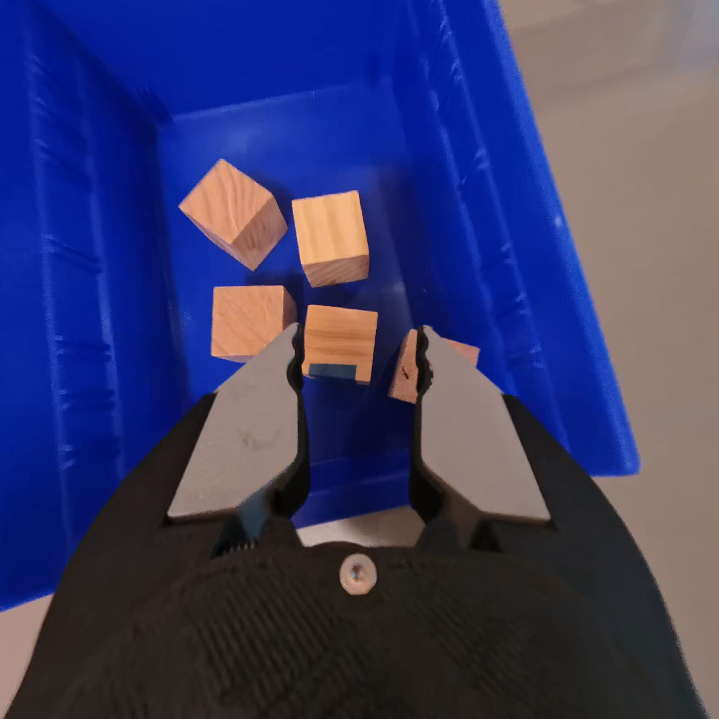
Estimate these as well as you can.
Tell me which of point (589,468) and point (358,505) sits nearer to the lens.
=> Point (589,468)
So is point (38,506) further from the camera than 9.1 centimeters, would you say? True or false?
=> True
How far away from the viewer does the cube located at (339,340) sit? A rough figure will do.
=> 17 centimeters
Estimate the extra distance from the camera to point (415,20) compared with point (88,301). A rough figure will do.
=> 2 centimeters
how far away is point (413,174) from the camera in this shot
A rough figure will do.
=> 22 centimeters
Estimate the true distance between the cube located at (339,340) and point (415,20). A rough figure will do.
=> 19 centimeters
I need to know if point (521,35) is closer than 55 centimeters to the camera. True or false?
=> True
